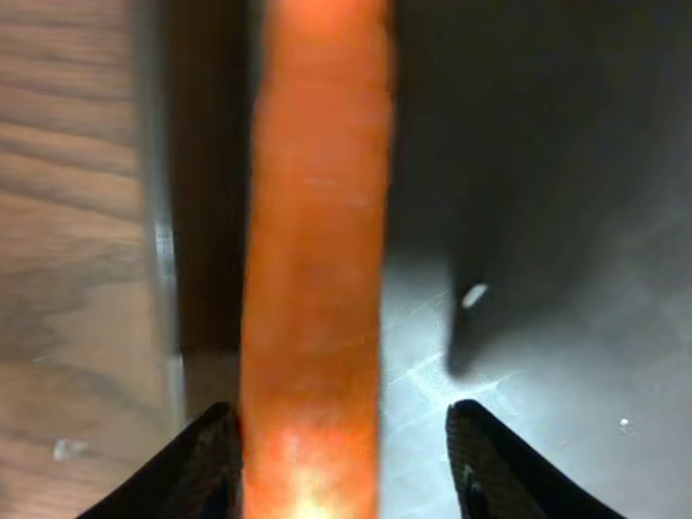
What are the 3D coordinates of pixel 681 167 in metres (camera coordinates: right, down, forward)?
(0.057, -0.016, 0.079)

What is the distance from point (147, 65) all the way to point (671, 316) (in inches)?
4.29

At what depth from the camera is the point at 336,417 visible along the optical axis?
7.8 centimetres

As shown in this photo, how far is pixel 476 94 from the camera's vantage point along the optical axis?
7.9 centimetres

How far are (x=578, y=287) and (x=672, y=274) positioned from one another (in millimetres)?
16

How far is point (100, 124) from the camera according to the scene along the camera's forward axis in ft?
0.300

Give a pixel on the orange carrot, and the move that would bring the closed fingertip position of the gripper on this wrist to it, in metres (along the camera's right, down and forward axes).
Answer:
(312, 247), offset (-0.004, -0.036, -0.024)

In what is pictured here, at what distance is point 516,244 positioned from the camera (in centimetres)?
8.9

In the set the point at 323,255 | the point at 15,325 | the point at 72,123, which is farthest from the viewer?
the point at 15,325

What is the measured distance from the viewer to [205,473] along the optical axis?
0.073 m

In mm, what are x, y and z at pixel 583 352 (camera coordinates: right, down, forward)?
(49, 19, 96)

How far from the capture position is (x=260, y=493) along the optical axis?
8.2 cm

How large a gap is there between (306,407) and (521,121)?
60 millimetres

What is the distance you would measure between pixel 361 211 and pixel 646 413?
0.080m

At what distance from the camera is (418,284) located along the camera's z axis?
9.5 cm

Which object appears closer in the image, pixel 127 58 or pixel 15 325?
pixel 127 58

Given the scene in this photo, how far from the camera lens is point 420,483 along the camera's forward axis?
0.386 ft

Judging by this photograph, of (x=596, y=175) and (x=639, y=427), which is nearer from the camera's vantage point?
(x=596, y=175)
